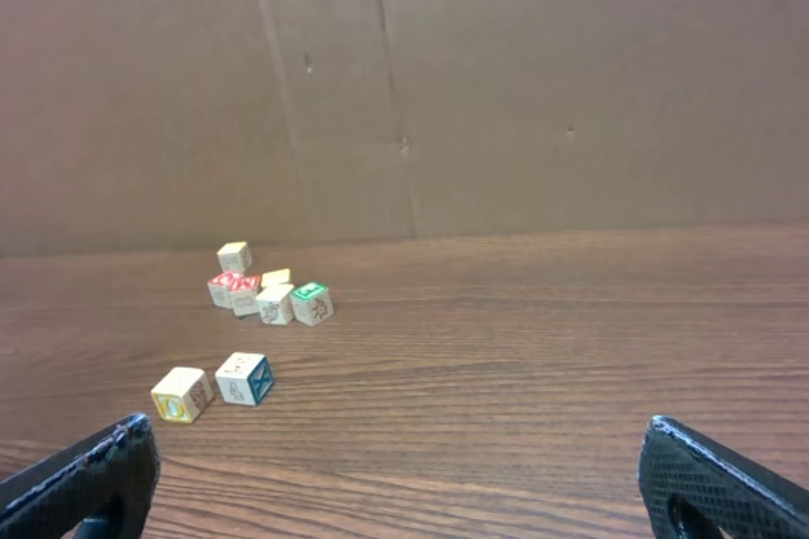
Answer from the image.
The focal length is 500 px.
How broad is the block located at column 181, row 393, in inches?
1.9
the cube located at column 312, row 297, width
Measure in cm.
3.8
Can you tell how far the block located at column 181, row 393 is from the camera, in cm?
38.5
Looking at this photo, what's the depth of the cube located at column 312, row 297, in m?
0.490
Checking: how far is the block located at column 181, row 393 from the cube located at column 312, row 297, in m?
0.150
